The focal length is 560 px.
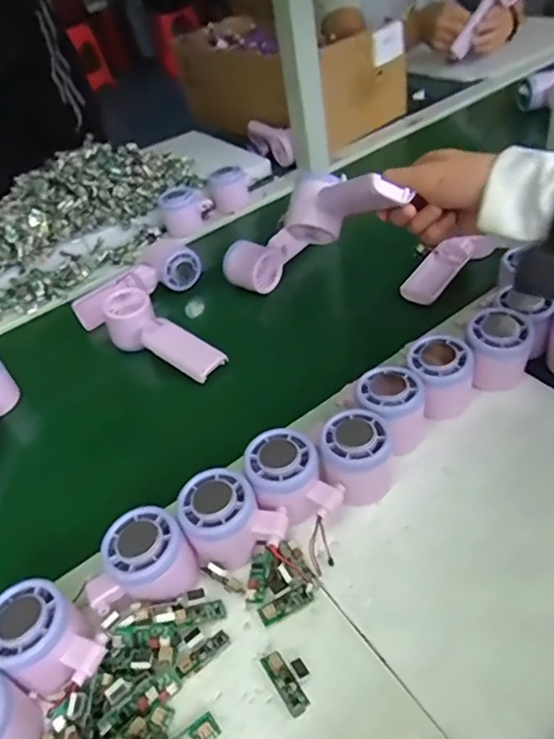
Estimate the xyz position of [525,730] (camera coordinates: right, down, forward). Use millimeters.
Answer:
(145, 211, 328)

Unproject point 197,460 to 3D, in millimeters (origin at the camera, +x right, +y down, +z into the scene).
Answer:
(-90, 103, 633)

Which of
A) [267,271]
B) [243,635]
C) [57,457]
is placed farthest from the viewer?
[267,271]

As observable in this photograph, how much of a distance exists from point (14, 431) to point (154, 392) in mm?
157

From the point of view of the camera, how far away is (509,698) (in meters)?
0.343

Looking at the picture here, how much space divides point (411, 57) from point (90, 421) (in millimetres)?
1007

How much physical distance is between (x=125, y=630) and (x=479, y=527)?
264 mm

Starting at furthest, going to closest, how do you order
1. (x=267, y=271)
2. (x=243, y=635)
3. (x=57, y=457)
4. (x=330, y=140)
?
1. (x=330, y=140)
2. (x=267, y=271)
3. (x=57, y=457)
4. (x=243, y=635)

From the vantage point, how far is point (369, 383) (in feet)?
1.535

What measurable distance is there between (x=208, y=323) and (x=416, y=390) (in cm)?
36.5

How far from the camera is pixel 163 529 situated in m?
0.393

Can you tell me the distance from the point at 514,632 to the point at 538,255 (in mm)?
263

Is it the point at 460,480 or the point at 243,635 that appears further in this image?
the point at 460,480

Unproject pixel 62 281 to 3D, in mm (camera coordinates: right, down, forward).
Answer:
(-295, -120, 771)

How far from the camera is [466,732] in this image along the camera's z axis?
1.081 ft

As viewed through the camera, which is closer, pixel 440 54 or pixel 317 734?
pixel 317 734

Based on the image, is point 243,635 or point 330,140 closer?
point 243,635

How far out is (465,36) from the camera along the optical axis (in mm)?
1046

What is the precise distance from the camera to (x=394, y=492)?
0.443 meters

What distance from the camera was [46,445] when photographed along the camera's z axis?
613 millimetres

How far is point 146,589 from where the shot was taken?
384 mm

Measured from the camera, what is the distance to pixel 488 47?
1086 mm

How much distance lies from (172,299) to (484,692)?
22.34 inches
